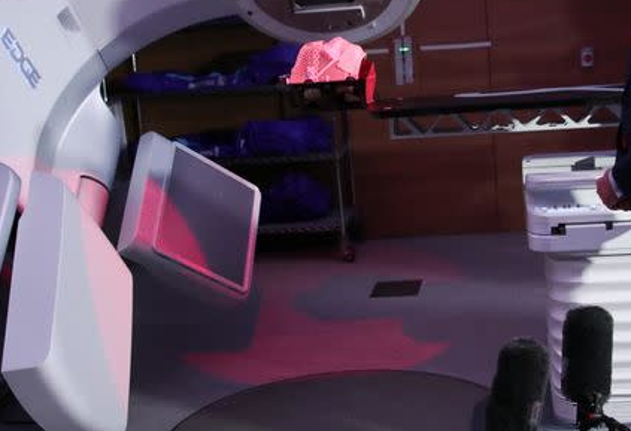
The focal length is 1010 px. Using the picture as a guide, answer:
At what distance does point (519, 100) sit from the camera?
2996 millimetres

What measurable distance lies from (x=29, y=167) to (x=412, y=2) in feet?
2.69

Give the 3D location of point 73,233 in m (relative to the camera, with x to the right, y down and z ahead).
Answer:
(-0.42, 0.03, 1.80)

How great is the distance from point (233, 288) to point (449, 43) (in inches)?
136

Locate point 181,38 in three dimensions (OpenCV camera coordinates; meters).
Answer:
(-0.79, -1.05, 5.96)

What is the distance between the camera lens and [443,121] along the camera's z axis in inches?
230

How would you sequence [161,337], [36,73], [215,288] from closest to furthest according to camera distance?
[36,73]
[215,288]
[161,337]

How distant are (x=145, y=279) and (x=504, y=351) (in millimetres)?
3853

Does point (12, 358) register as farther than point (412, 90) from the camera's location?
No

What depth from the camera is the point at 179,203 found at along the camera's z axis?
253 centimetres

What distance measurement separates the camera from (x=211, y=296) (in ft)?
8.42

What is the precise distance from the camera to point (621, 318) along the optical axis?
8.73 ft

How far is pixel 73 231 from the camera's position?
1799 mm

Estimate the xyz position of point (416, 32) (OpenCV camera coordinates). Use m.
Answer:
(0.57, -1.04, 5.66)

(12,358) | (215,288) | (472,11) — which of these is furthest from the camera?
(472,11)

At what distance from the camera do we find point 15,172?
1762 millimetres

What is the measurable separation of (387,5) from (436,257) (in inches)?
146

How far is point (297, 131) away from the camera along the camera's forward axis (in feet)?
17.7

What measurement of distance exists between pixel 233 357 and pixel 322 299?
2.69ft

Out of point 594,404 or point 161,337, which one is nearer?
point 594,404

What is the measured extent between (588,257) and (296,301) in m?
2.31

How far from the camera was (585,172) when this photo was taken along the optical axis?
2624 mm
